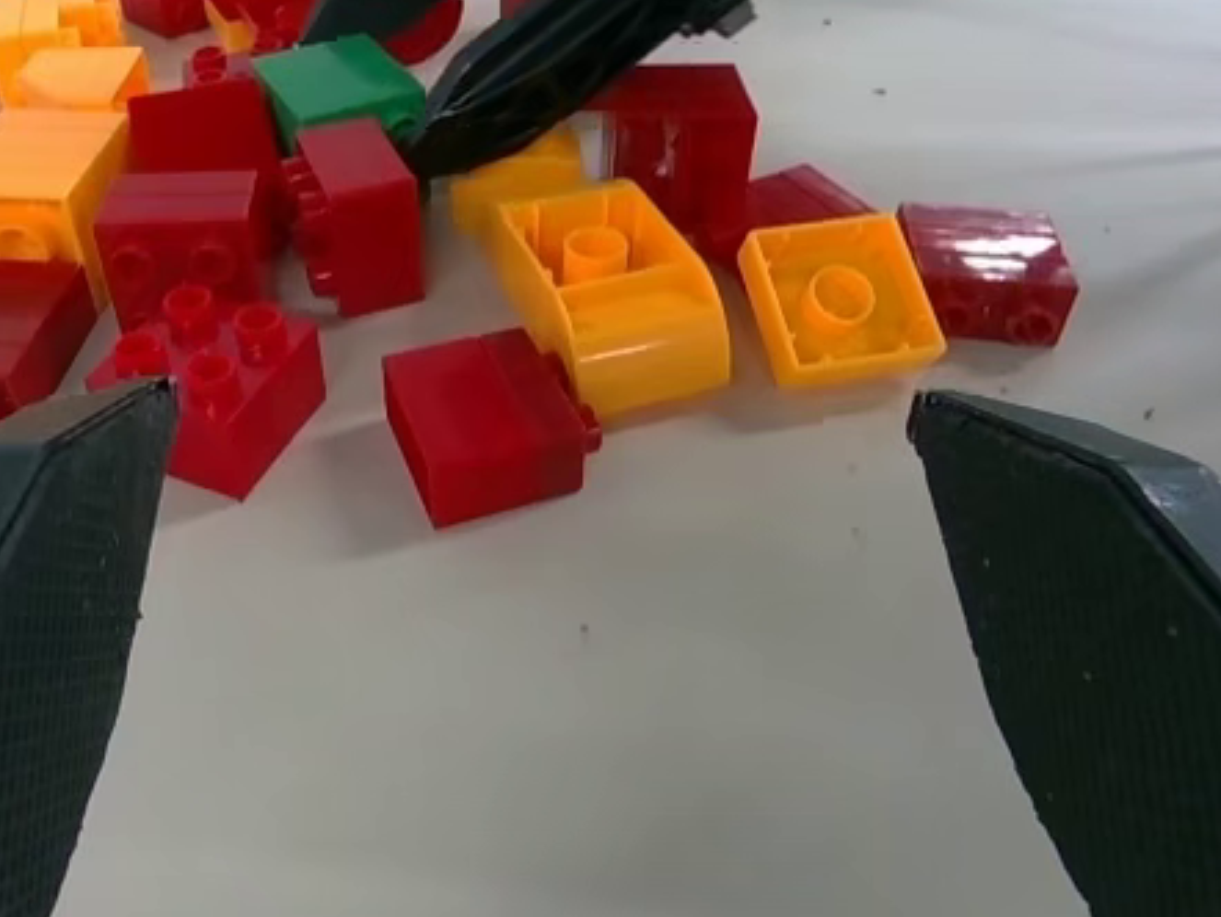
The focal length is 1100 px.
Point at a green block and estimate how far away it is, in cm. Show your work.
Position in the image: (341, 84)
Endpoints: (269, 99), (420, 84)
Span in the image = √((420 - 269)² + (99 - 84)²) = 152 px
True span ≈ 3.6 cm
Depth = focal length × true span / span in the image = 1100 × 3.6 / 152 = 26.1 cm
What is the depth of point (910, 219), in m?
0.238
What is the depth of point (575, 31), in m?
0.233
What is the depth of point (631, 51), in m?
0.241
